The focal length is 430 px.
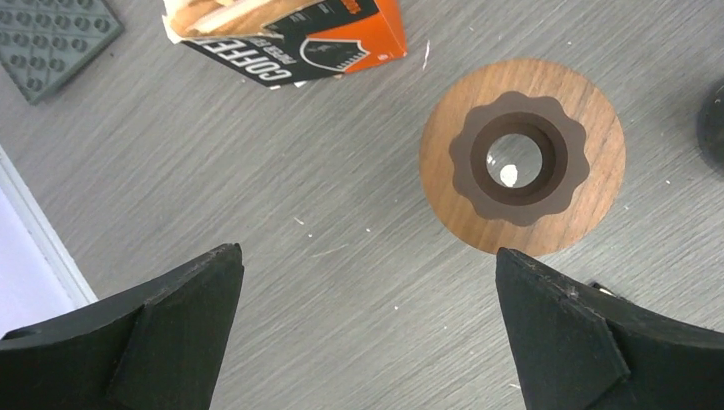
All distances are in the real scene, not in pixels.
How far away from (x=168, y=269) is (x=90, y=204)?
0.391 ft

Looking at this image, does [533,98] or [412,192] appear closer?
[533,98]

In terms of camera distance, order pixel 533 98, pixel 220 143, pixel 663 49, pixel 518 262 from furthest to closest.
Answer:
pixel 220 143, pixel 663 49, pixel 533 98, pixel 518 262

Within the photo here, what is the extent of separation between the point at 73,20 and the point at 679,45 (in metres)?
0.56

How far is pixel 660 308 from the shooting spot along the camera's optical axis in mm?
325

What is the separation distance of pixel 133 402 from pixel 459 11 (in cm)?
36.3

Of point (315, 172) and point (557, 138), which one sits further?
point (315, 172)

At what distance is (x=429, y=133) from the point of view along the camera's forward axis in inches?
8.88

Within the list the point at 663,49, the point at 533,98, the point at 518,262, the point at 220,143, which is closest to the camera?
the point at 518,262

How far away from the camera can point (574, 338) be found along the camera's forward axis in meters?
0.09

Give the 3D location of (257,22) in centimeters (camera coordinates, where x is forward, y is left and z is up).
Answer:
(26.9, 6.5, 11.3)

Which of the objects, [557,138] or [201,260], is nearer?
[201,260]

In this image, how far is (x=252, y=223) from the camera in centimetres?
42.0

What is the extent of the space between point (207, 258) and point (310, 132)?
284 mm

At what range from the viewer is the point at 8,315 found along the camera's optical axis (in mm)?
463

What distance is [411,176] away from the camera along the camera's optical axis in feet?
1.23

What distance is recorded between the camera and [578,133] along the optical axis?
0.673 feet

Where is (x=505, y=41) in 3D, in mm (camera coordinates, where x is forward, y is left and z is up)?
(349, -118, 134)

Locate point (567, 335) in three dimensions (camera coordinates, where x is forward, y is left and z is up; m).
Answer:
(0.094, -0.046, -0.029)

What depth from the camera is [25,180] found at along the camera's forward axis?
499mm

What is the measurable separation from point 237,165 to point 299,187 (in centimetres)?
6.8

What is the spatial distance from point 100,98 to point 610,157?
1.591 ft

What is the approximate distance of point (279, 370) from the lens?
0.42 metres
